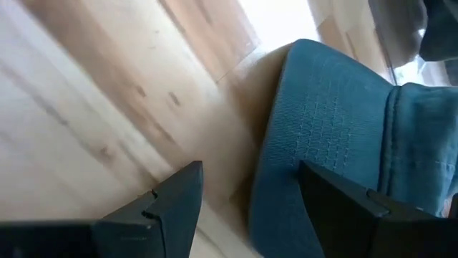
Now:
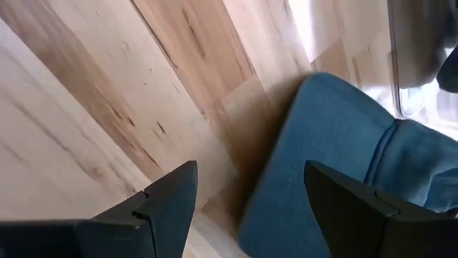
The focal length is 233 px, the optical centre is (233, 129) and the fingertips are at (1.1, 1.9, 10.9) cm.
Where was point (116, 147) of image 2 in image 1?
[126, 123]
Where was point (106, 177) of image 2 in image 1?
[115, 158]
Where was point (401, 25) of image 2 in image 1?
[378, 5]
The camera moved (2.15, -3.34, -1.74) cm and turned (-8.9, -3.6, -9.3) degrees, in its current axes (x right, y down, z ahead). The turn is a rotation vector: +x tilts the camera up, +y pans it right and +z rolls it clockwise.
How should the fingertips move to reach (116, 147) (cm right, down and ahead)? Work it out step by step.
Same point in image 1: (126, 123)
Lens distortion: small
With the camera's turn undone = (126, 123) rotated by (8.9, 3.6, 9.3) degrees = (146, 71)
Disparity in y = 71 - 147 = -76 px
Pixels from centre = 71 - 129 = -58 px
Depth = (focal length * move down - pixels from centre * move ahead) / disparity = (233 * (-3.34) - (-58) * (-1.74)) / (-76) = (-778.22 - 100.92) / (-76) = -879.14 / (-76) = 11.6 cm
Right of the camera = (x - centre x) * depth / focal length = (116 - 233) * 11.6 / 233 = -5.8 cm
Down from the camera = (y - centre y) * depth / focal length = (147 - 129) * 11.6 / 233 = 0.9 cm
Offset = (right, down, depth) - fingertips = (-5.8, 0.9, 11.6) - (1.1, 1.9, 10.9) = (-6.9, -1.0, 0.7) cm
Between the fingers? no
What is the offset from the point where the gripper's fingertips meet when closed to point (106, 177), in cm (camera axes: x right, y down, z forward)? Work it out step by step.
Same point in image 1: (115, 158)
Lens distortion: small
With the camera's turn undone = (115, 158) rotated by (8.9, 3.6, 9.3) degrees = (133, 104)
Disparity in y = 104 - 177 = -73 px
Pixels from centre = 104 - 129 = -25 px
Depth = (focal length * move down - pixels from centre * move ahead) / disparity = (233 * (-3.34) - (-25) * (-1.74)) / (-73) = (-778.22 - 43.5) / (-73) = -821.72 / (-73) = 11.3 cm
Right of the camera = (x - centre x) * depth / focal length = (106 - 233) * 11.3 / 233 = -6.2 cm
Down from the camera = (y - centre y) * depth / focal length = (177 - 129) * 11.3 / 233 = 2.3 cm
Offset = (right, down, depth) - fingertips = (-6.2, 2.3, 11.3) - (1.1, 1.9, 10.9) = (-7.3, 0.4, 0.4) cm
Between the fingers? no
